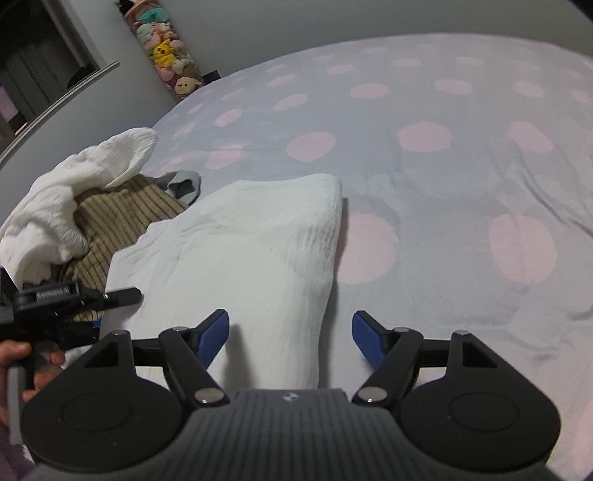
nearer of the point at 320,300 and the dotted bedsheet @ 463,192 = point at 320,300
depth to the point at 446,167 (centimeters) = 25
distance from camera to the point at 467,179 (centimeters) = 23
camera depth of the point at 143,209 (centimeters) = 35
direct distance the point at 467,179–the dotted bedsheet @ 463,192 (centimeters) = 2
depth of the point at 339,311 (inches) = 8
